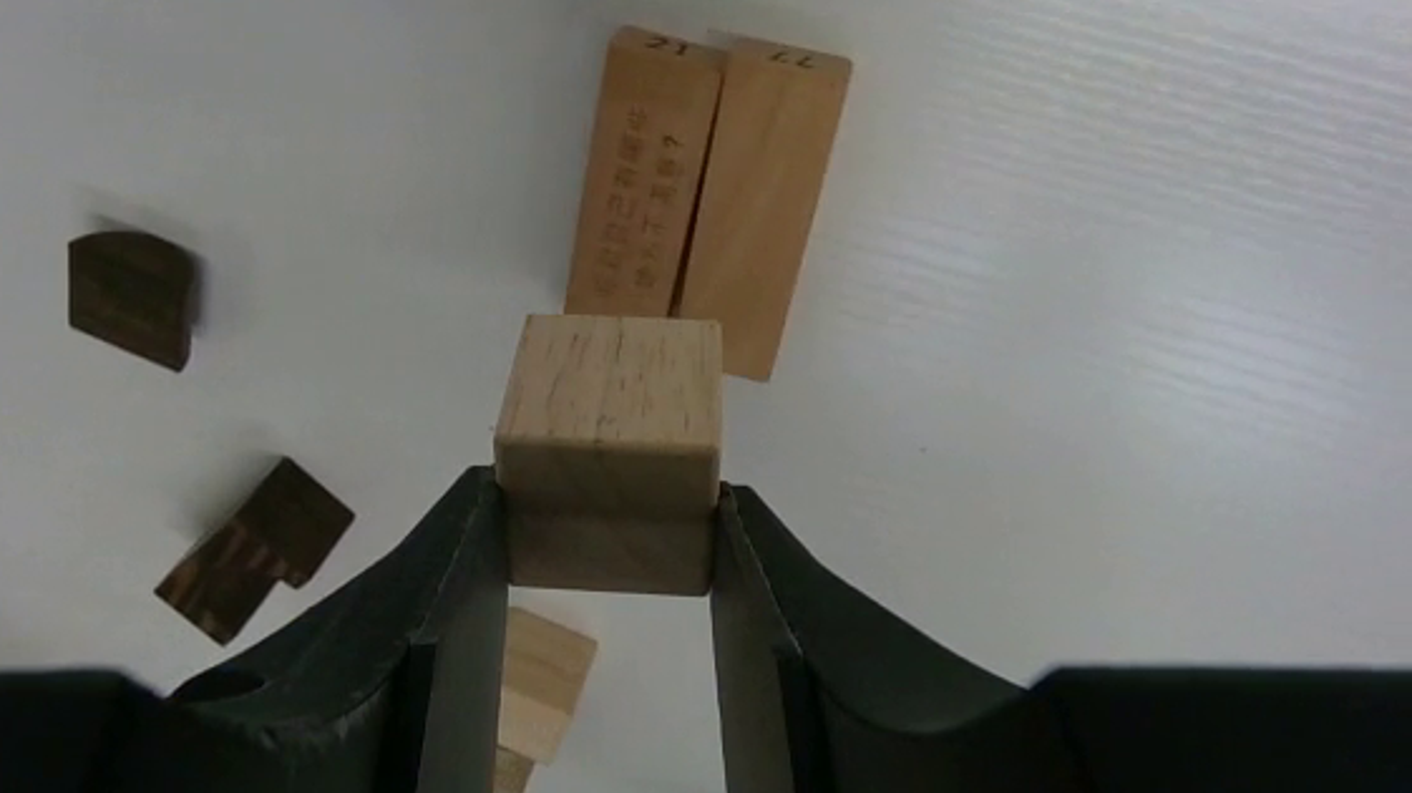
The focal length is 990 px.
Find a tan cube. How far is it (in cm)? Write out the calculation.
Location: (615, 399)
Endpoints: (601, 591), (614, 317)
Apparent size = √((614 - 601)² + (591 - 317)²) = 274 px
Real size ≈ 3.9 cm
Depth = focal length × real size / apparent size = 990 × 3.9 / 274 = 14.1 cm
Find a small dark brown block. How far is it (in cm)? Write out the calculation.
Location: (134, 283)
Endpoints: (126, 351), (136, 234)
Apparent size = √((136 - 126)² + (351 - 234)²) = 117 px
Real size ≈ 3.3 cm
Depth = focal length × real size / apparent size = 990 × 3.3 / 117 = 27.9 cm
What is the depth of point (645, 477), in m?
0.129
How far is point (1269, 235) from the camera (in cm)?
20.0
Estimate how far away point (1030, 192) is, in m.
0.208
